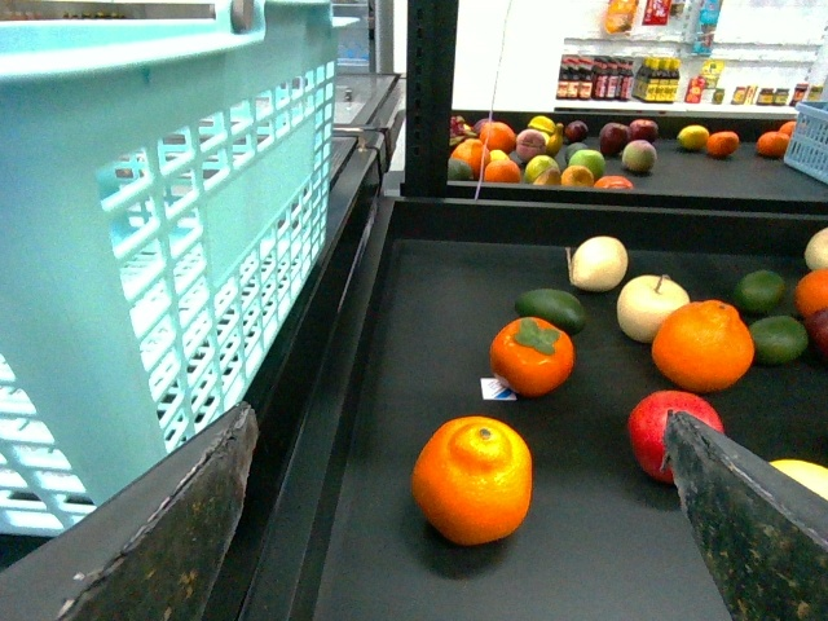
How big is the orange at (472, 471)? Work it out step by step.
Real span ≈ 9.9 cm
Endpoints: (472, 415), (472, 545)
Span in pixels = 545 - 415 = 130 px
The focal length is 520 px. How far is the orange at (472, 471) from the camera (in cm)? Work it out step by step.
Depth = focal length × real span / span in pixels = 520 × 9.9 / 130 = 39.6 cm
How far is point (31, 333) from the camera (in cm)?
13.8
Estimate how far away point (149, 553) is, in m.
0.067
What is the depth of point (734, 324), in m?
0.556
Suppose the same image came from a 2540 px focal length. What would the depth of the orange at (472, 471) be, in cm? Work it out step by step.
Depth = focal length × real span / span in pixels = 2540 × 9.9 / 130 = 193.4 cm
